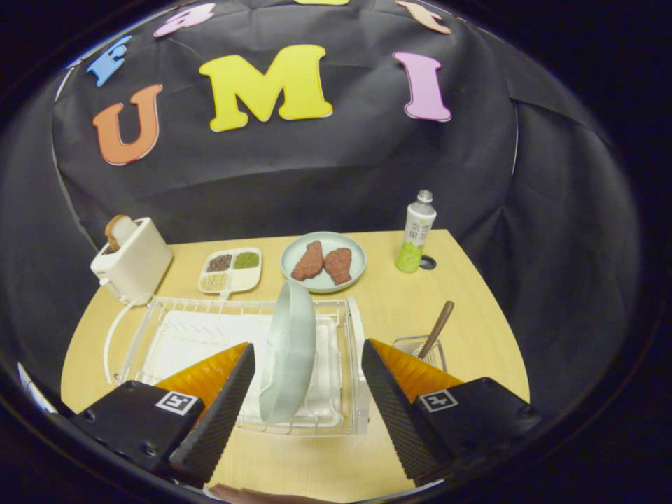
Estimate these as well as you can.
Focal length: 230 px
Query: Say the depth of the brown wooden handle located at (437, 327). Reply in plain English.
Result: Relative to the camera, the brown wooden handle located at (437, 327) sits at a depth of 25.8 cm.
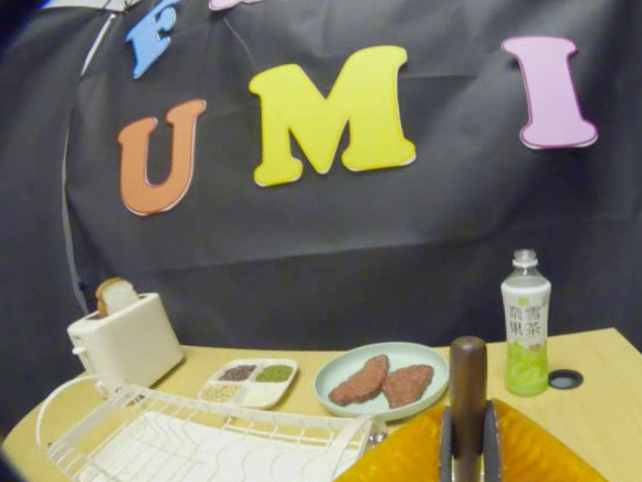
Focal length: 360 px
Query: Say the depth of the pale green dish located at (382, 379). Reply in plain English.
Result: Relative to the camera, the pale green dish located at (382, 379) sits at a depth of 48.3 cm.
